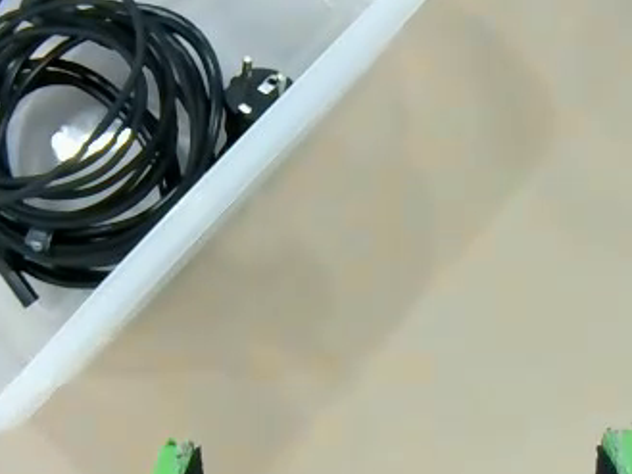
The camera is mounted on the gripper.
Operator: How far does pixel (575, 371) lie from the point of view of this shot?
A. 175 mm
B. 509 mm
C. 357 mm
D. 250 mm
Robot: C
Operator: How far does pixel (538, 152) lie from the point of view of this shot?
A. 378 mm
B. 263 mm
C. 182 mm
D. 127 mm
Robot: A
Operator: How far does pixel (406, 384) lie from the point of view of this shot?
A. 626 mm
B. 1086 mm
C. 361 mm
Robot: C
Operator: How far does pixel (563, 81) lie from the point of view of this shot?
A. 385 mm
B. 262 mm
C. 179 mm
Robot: A
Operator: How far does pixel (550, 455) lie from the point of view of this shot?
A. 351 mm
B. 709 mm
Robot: A
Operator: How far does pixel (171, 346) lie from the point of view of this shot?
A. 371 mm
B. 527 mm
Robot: A
